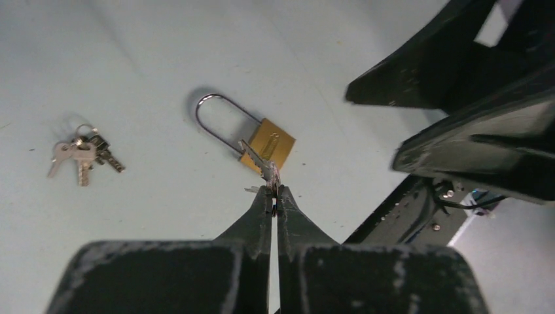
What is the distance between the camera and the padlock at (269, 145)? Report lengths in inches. 12.2
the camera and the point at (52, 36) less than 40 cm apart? Yes.
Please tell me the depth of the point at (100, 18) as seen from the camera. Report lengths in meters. 0.261
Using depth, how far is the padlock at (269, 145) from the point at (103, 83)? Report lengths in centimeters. 17.1
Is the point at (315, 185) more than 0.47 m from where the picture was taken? No.
